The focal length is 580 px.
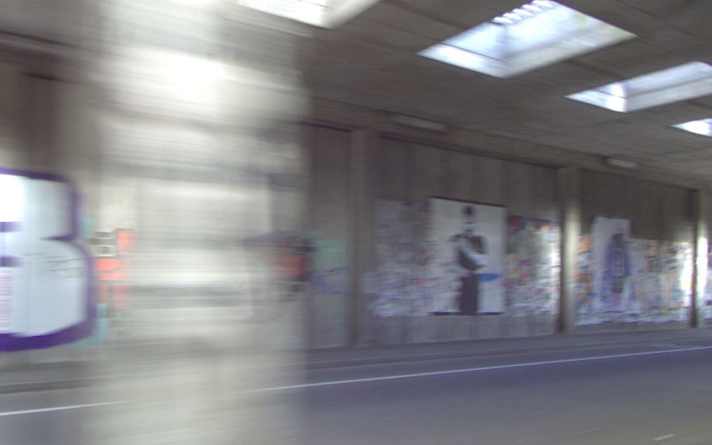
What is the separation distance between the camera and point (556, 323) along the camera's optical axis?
54.9 ft

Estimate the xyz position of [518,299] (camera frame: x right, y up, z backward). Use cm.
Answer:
(430, -199, -1603)

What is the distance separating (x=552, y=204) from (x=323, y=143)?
767 cm

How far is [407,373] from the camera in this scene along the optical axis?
30.4 ft

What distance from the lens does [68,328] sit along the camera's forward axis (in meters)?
9.08

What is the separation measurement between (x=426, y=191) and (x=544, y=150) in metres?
4.20

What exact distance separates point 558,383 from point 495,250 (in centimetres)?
707

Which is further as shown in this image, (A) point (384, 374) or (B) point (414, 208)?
(B) point (414, 208)

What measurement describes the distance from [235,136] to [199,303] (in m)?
0.53

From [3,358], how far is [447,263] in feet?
32.3

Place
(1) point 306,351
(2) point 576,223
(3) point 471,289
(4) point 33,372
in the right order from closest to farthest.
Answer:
(4) point 33,372 → (1) point 306,351 → (3) point 471,289 → (2) point 576,223

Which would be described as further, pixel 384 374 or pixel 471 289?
pixel 471 289

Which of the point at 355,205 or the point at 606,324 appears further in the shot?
the point at 606,324

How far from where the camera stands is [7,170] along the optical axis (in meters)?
8.48

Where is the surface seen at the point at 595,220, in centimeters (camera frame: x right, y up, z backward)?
(697, 2, -1815)

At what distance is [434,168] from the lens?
14.3 m

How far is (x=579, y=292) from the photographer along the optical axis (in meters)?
17.6

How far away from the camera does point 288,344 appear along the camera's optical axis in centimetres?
1160

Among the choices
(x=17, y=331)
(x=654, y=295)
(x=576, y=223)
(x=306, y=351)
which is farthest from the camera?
(x=654, y=295)

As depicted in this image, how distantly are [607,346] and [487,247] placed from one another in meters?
3.51

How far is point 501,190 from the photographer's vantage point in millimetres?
15811

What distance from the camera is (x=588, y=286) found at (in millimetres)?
17789

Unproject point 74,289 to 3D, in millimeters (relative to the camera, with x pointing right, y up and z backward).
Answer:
(-4690, -1054, -9196)
